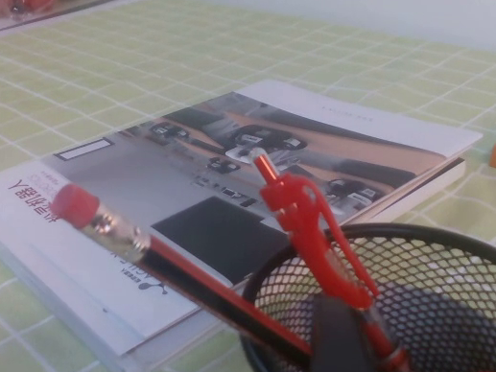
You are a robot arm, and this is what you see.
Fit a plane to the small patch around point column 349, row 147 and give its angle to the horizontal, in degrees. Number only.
2

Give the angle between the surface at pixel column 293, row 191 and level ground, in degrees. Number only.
70

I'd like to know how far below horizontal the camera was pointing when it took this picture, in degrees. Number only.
29

